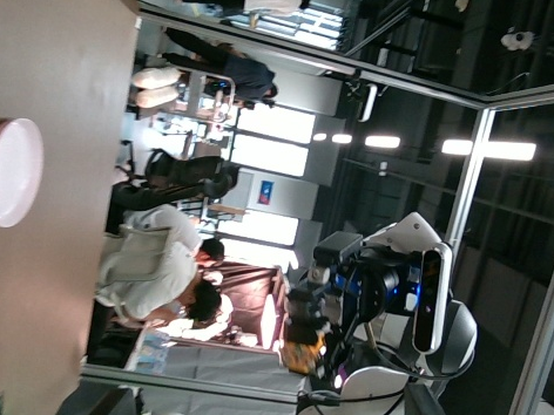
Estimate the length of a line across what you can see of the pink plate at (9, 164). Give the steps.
Physical span ≈ 18.1 cm
Edges: (2, 227), (15, 120)
Span in the image = √((15 − 2)² + (227 − 120)²) = 108 px
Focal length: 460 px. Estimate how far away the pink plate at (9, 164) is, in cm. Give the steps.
Distance from the camera = focal length × physical span ÷ span in the image = 460 × 18.1 ÷ 108 = 77.1 cm
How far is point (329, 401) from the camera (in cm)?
68.6
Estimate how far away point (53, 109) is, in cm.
91.4
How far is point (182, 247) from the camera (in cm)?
259.8
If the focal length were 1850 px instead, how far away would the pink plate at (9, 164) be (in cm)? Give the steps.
Distance from the camera = focal length × physical span ÷ span in the image = 1850 × 18.1 ÷ 108 = 310.0 cm
